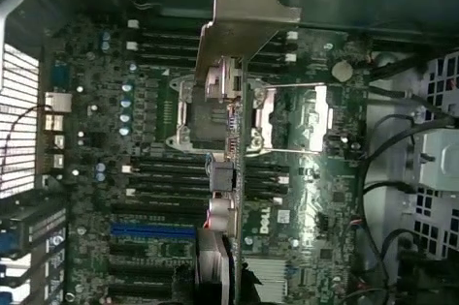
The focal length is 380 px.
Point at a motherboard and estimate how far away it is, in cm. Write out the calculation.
Position in the image: (143, 131)
Opposite edges: (46, 166), (354, 177)
Span in pixels = √((354 − 46)² + (177 − 166)²) = 308 px
Real span ≈ 29.7 cm
Distance = focal length × real span ÷ span in pixels = 380 × 29.7 ÷ 308 = 36.6 cm
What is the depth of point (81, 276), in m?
0.379
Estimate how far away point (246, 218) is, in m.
0.377
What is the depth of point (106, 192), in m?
0.374
